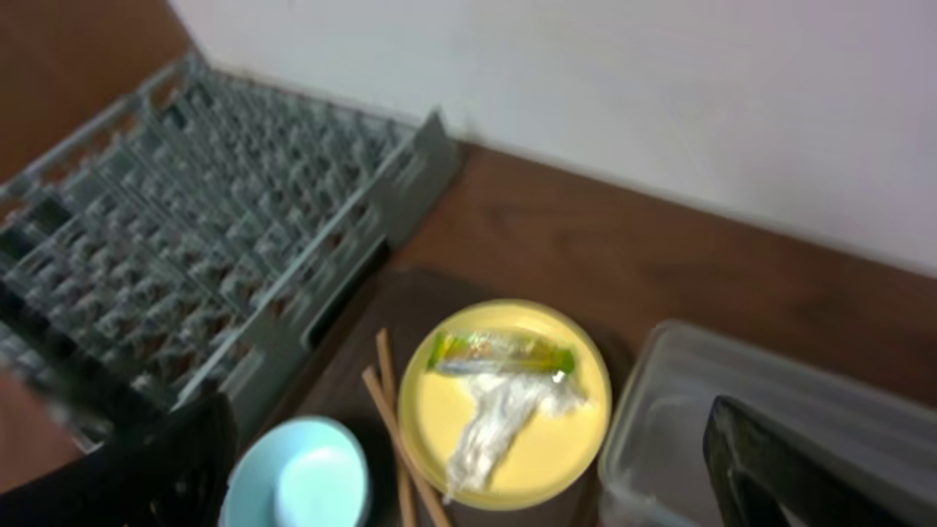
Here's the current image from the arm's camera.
Based on the image, should the gripper go left or right to approach the plate at (554, 448)? right
Which way does the green-yellow wrapper at (473, 352) have to go in the picture to reach the plate at (554, 448)? Up or down? down
